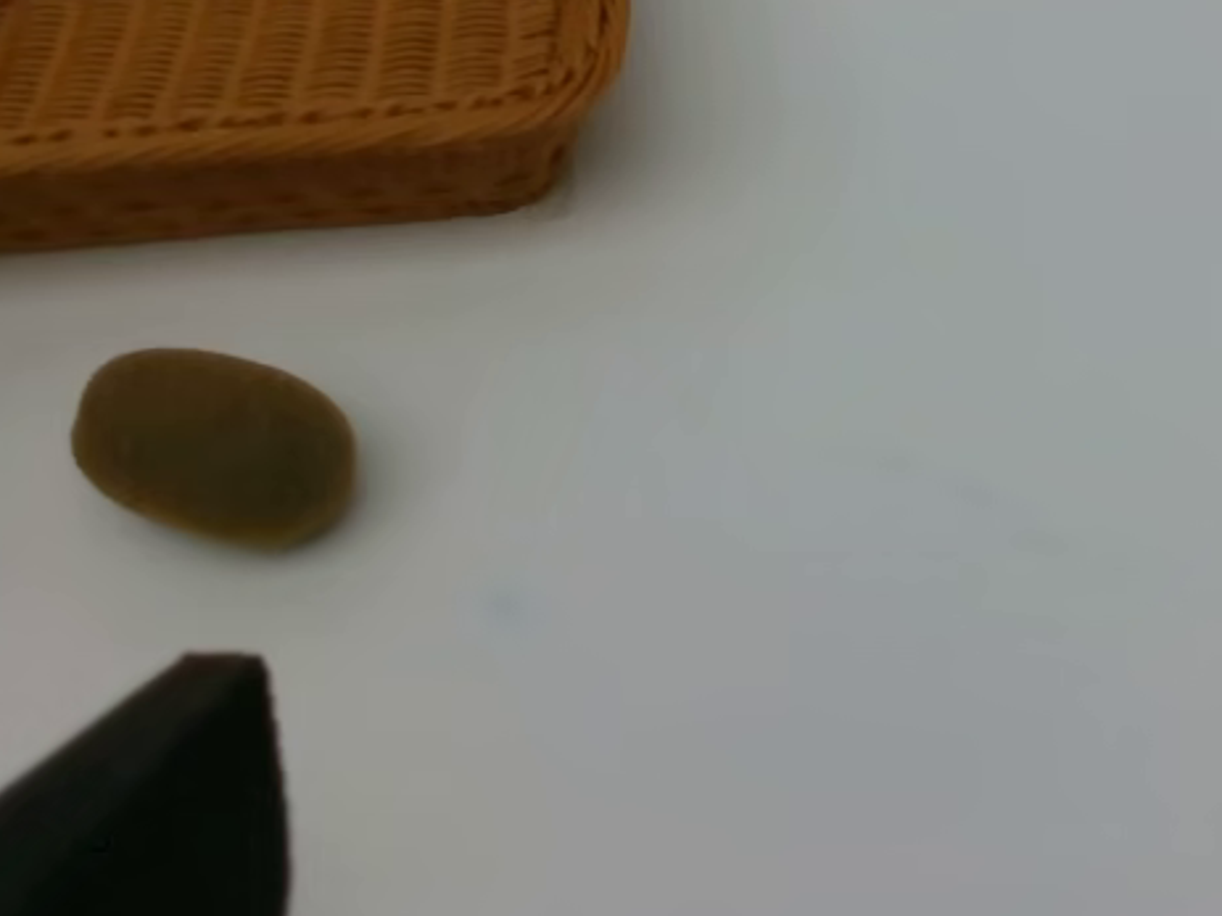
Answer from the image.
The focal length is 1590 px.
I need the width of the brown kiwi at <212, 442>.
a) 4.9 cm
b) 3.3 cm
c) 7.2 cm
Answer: a) 4.9 cm
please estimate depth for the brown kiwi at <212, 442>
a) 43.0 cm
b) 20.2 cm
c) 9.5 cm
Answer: a) 43.0 cm
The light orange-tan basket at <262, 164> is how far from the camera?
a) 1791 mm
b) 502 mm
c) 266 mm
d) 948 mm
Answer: b) 502 mm
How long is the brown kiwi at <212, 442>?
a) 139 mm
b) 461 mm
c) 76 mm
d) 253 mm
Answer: c) 76 mm
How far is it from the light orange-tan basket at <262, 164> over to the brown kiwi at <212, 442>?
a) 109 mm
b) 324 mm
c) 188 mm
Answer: a) 109 mm
